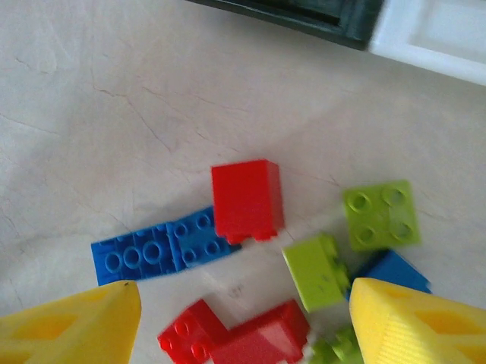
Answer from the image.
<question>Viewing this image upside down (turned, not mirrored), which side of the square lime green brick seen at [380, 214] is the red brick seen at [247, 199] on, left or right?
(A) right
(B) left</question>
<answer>A</answer>
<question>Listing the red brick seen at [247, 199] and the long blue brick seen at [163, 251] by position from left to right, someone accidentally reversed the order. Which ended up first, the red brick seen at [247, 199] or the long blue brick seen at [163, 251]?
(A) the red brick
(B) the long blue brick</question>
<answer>A</answer>
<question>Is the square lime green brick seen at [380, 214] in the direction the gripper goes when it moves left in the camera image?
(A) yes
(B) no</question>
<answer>B</answer>
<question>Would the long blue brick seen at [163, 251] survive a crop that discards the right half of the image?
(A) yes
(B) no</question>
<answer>A</answer>
